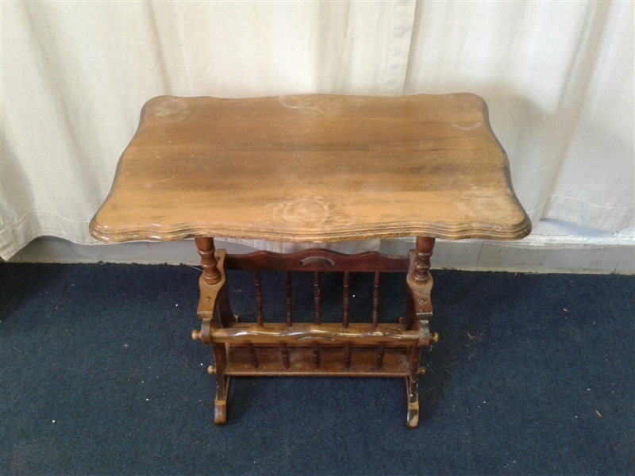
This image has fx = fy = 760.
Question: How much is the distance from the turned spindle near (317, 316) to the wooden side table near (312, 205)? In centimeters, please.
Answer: ~33.8 cm.

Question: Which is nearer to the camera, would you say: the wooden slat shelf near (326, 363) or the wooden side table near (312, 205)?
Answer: The wooden side table.

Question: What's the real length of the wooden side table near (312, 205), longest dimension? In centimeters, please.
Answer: ~60.4 cm.

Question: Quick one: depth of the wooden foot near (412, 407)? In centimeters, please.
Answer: ~123.8 cm.

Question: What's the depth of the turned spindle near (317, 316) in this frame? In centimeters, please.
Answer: ~127.5 cm.

